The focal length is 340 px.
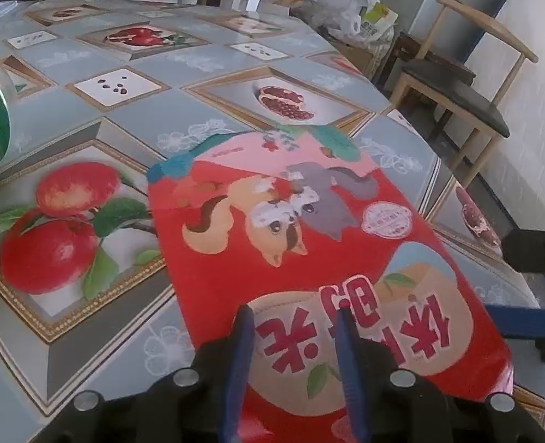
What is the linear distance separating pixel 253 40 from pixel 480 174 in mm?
1525

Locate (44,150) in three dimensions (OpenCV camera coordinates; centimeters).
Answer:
(-14.1, -4.5, 16.8)

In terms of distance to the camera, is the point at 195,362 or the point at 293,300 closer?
the point at 195,362

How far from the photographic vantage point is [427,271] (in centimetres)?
13.8

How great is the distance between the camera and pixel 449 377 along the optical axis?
107 mm

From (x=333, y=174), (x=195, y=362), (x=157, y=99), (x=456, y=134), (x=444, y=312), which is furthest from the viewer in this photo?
(x=456, y=134)

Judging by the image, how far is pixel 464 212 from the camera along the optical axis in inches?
9.23

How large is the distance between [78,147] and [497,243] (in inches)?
11.96

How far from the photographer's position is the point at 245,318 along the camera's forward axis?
10.8cm

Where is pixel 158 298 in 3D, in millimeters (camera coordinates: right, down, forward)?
(-47, 31, 129)

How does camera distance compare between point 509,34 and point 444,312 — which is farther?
point 509,34

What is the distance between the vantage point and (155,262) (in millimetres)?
141

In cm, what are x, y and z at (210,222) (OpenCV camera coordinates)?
(-2.9, 0.0, 15.2)

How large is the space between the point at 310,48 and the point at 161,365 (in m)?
0.459

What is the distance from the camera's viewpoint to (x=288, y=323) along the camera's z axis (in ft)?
0.409

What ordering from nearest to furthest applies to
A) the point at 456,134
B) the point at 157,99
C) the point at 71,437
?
the point at 71,437
the point at 157,99
the point at 456,134

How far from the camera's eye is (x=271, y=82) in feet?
1.032

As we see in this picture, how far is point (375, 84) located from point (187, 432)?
6.102 feet

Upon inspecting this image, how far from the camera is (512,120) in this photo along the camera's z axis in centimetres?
129.0

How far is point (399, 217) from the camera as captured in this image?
158 mm

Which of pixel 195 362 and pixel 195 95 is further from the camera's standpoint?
pixel 195 95

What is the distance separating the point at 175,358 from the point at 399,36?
5.673 ft

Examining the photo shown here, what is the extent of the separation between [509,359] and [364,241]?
89 millimetres
